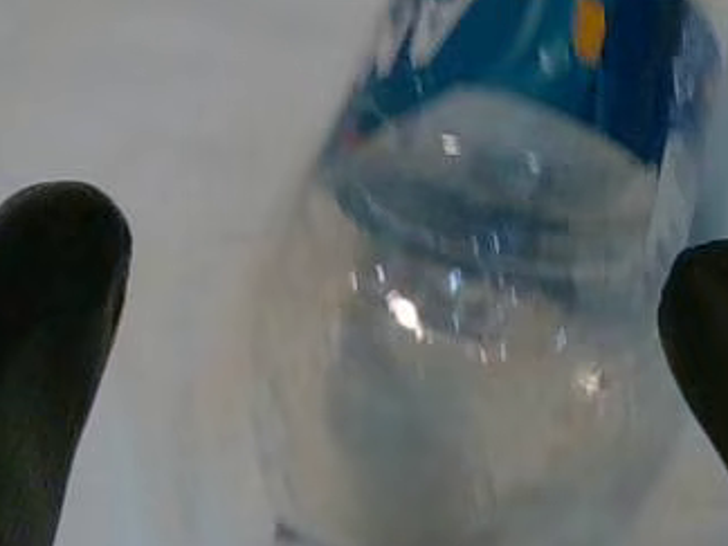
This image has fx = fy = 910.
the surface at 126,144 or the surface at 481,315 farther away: surface at 126,144
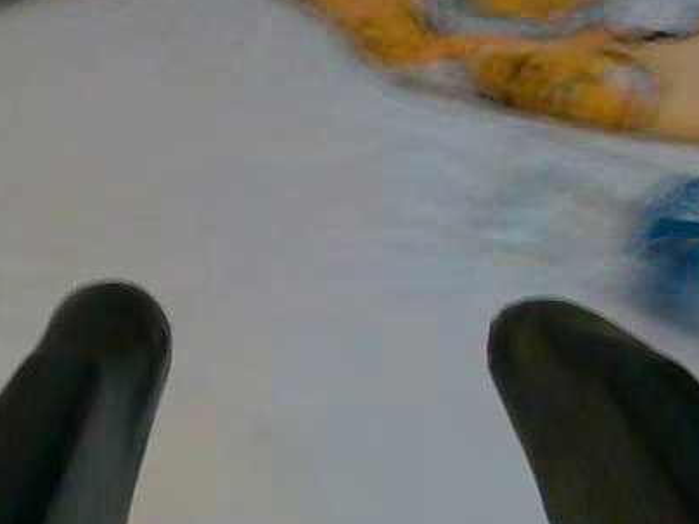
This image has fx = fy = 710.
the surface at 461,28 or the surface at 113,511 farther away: surface at 461,28
